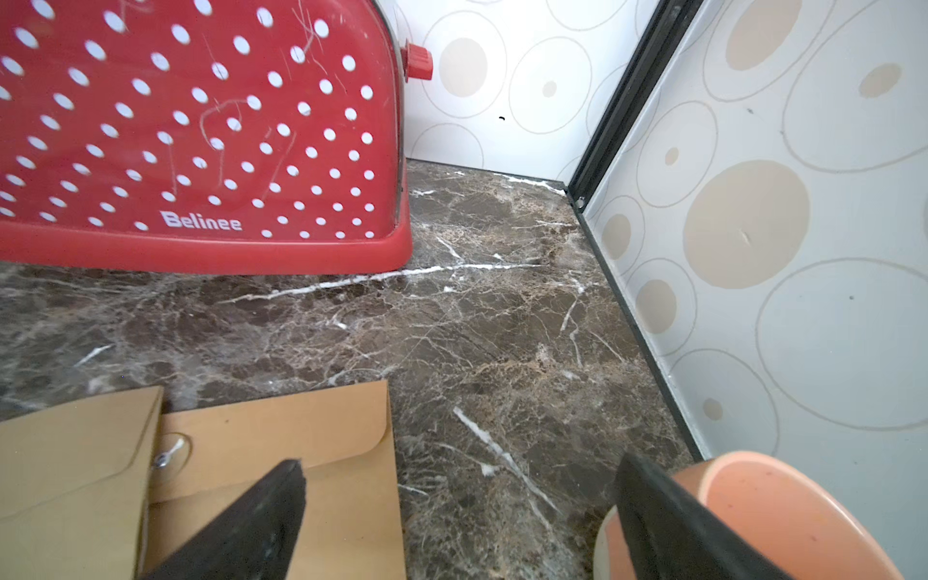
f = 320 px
1. A mislabeled point sits on the orange cup although it was supposed to mark the red polka-dot toaster. Is the mistake an offset to the right or left?
Right.
2. To bring the orange cup horizontally closer to the red polka-dot toaster, is moving it rightward in the image the wrong way?
Yes.
